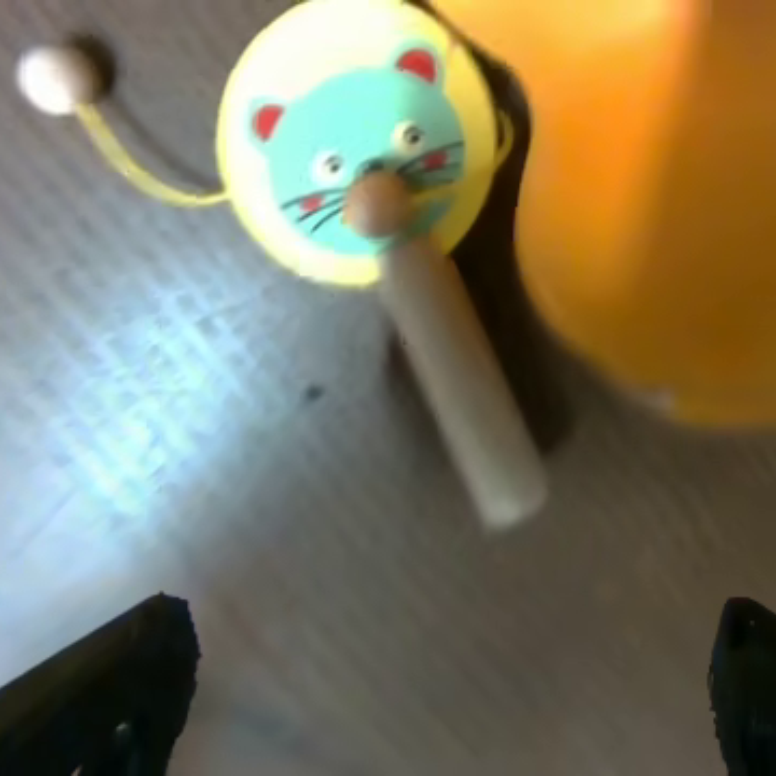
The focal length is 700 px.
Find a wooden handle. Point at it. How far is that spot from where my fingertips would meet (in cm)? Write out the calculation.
Where the fingertips would meet: pixel (436, 637), depth: about 9.5 cm
Wooden handle: pixel (460, 399), depth: about 13.5 cm
Forward = object depth - fingertip depth = 13.5 - 9.5 = 4.0 cm
Right of the fingertips: about 0.4 cm
Down from the fingertips: about -3.2 cm
Straight-line distance = sqrt(forward^2 + right^2 + down^2) = sqrt(4.0^2 + 0.4^2 + (-3.2)^2) = 5.1 cm
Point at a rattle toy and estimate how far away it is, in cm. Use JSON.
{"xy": [363, 149], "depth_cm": 12.4}
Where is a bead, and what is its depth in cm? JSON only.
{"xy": [61, 78], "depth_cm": 12.4}
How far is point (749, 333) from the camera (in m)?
0.085
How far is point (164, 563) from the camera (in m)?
0.164
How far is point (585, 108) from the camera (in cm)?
8.8
